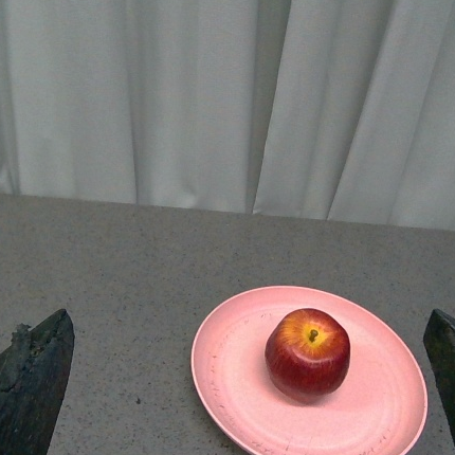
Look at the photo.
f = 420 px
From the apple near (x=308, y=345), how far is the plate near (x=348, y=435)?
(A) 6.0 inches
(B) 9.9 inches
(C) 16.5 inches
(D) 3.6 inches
D

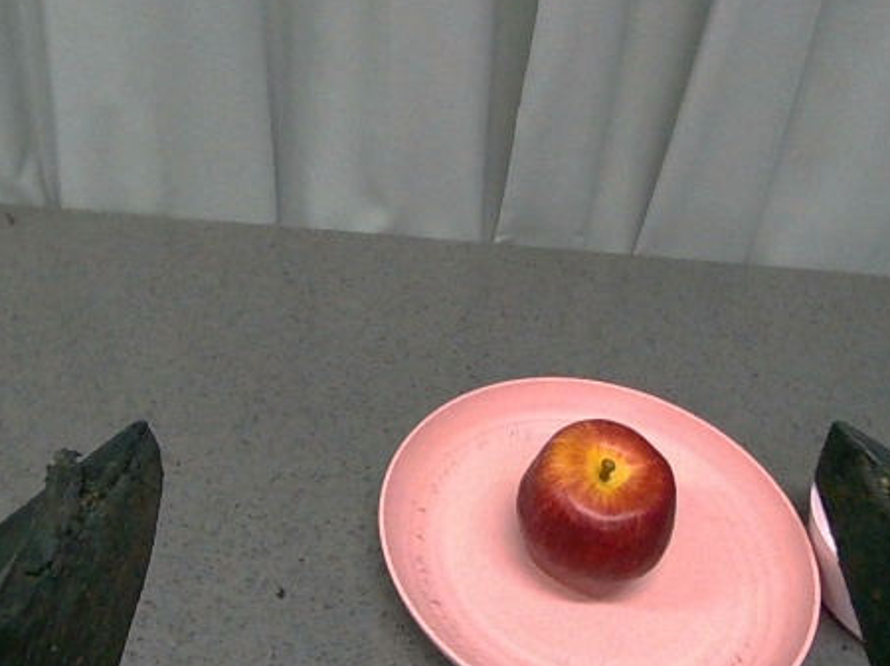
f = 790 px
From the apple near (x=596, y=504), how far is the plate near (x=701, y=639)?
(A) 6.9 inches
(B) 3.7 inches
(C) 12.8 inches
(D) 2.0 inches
B

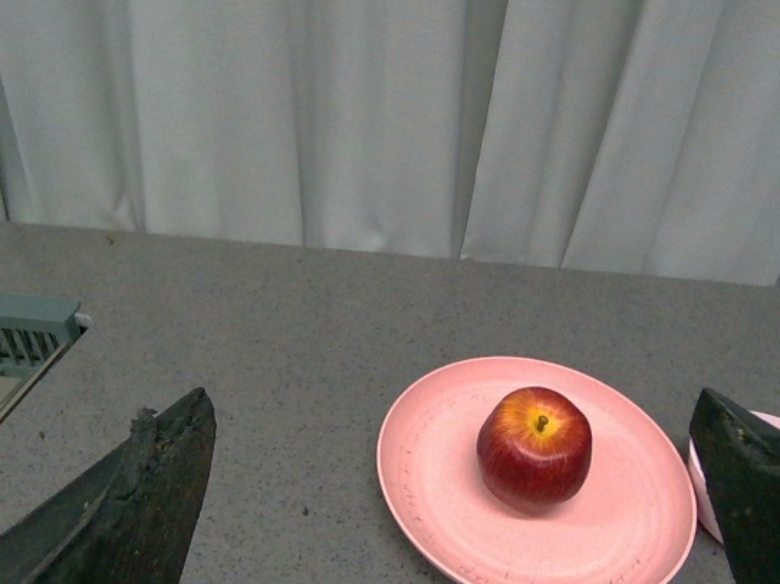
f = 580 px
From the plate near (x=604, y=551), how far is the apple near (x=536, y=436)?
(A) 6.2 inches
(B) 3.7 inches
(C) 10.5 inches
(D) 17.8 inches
B

